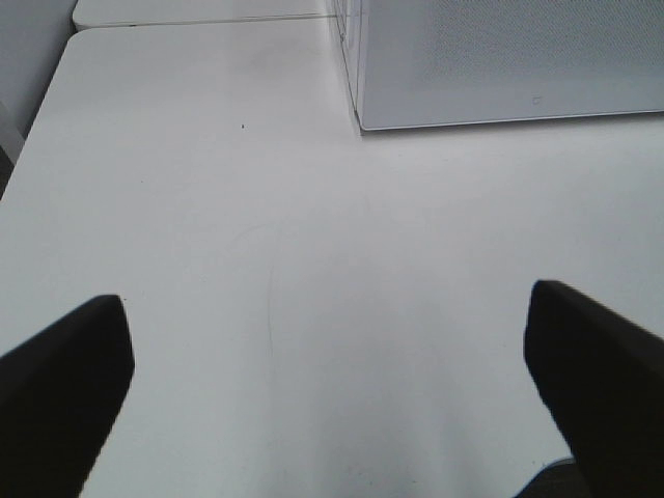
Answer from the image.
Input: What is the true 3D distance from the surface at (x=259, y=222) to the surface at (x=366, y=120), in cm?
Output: 14.9
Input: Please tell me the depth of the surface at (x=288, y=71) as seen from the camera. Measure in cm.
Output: 61.5
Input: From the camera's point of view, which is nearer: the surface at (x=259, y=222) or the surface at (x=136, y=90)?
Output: surface at (x=259, y=222)
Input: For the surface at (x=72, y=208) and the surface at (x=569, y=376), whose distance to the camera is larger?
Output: surface at (x=72, y=208)
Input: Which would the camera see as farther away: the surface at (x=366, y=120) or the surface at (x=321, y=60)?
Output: surface at (x=321, y=60)
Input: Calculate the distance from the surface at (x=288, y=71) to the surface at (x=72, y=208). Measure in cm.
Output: 28.9
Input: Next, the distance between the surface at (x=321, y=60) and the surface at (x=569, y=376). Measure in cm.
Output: 57.8
